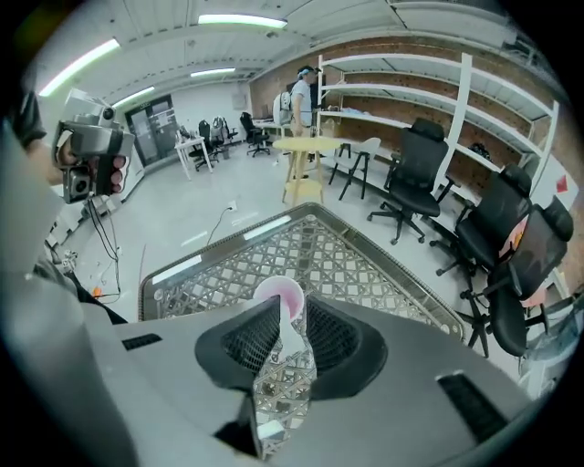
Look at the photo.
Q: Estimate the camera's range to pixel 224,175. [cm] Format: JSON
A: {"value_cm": 251.8}
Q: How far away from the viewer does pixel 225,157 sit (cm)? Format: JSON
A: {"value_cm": 338.1}
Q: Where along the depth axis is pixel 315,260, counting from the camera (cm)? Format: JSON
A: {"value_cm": 34.2}
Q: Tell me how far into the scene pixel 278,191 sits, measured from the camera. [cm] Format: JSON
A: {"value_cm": 192.9}
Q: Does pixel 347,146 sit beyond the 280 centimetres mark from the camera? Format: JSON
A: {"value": false}
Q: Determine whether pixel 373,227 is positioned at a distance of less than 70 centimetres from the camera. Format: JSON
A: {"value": false}
